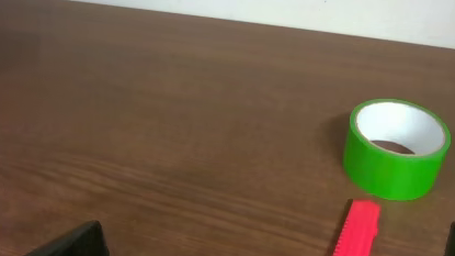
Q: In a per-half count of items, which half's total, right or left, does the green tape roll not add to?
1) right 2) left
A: 2) left
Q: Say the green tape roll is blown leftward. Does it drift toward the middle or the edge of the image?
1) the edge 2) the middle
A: 2) the middle
